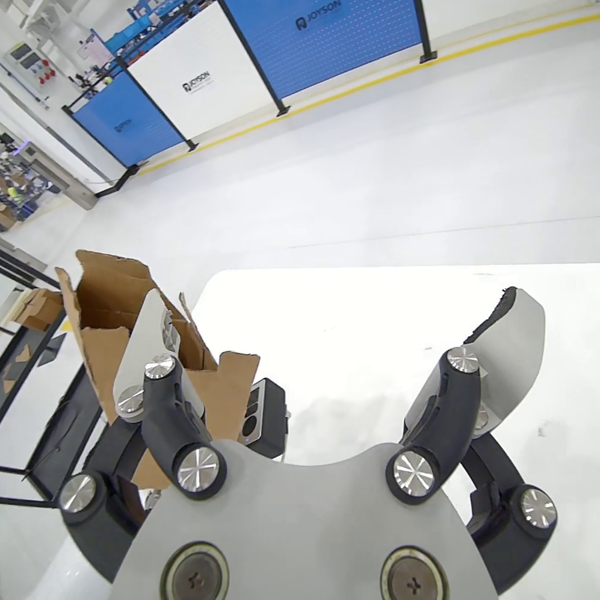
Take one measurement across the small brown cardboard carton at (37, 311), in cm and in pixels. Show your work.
True size ≈ 15.8 cm
Edge pixels: (29, 328), (50, 290)
Apparent size = √((50 − 29)² + (328 − 290)²) = 43 px
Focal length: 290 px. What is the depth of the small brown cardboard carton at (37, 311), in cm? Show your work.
Distance from the camera = focal length × true size / apparent size = 290 × 15.8 / 43 = 106.6 cm
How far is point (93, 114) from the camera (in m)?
3.255
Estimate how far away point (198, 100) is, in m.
2.939
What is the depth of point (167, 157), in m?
3.774
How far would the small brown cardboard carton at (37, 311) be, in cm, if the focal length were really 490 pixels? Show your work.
Distance from the camera = focal length × true size / apparent size = 490 × 15.8 / 43 = 180.0 cm
